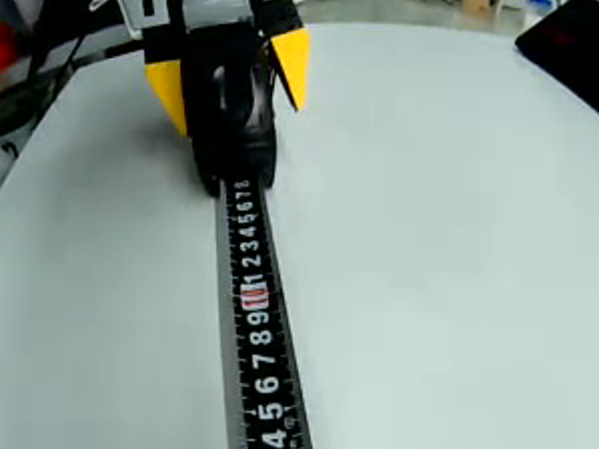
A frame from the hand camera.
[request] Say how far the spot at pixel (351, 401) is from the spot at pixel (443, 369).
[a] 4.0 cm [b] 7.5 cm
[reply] a
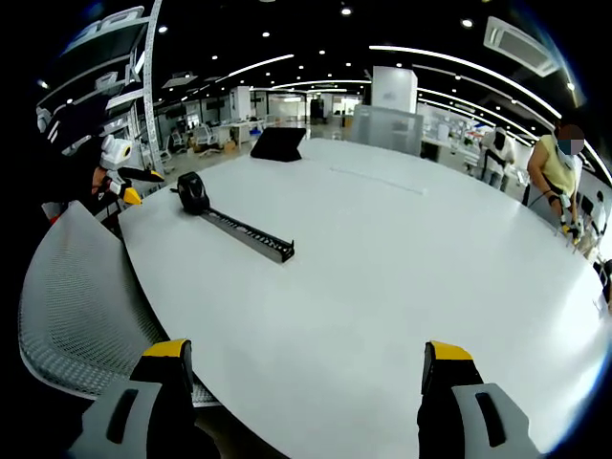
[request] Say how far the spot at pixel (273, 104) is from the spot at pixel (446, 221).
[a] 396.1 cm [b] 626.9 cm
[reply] b
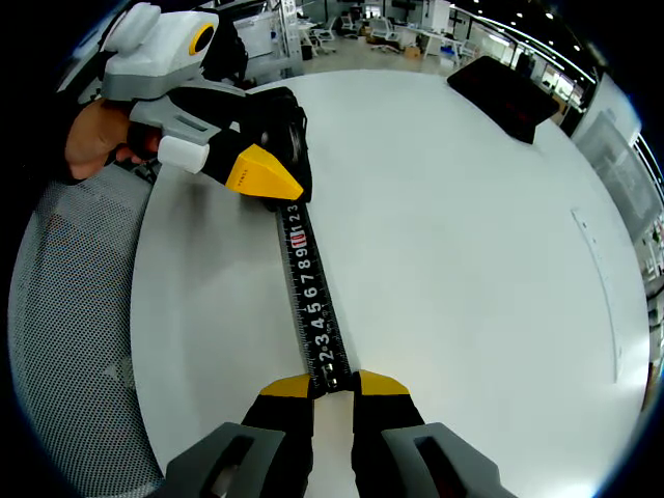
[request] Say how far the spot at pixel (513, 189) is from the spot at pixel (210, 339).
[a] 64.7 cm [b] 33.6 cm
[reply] b
